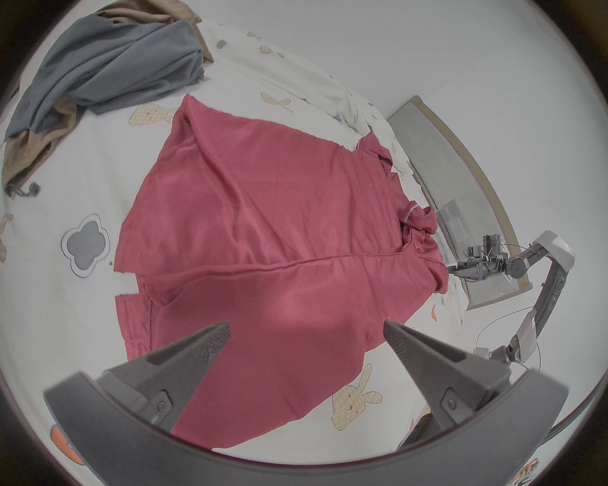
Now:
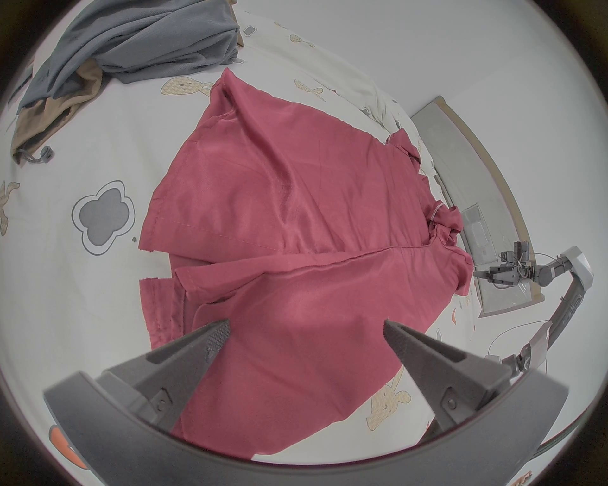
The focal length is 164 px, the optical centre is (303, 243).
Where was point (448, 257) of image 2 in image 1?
[423, 255]
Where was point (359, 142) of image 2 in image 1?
[322, 152]
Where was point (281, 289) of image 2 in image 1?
[229, 300]
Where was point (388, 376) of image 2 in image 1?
[349, 378]
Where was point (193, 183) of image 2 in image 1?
[154, 212]
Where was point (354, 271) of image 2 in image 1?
[305, 280]
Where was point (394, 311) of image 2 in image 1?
[355, 316]
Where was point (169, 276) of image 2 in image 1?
[137, 292]
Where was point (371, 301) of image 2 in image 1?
[325, 307]
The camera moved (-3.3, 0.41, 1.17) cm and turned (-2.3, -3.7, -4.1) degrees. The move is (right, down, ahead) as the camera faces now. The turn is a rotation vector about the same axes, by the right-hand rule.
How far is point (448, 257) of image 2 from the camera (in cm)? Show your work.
In image 1: (423, 255)
Lens distortion: too large to triangulate
Depth by eye ≈ 28.8 cm
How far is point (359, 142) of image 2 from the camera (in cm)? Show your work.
In image 1: (322, 152)
Lens distortion: too large to triangulate
Depth by eye ≈ 24.8 cm
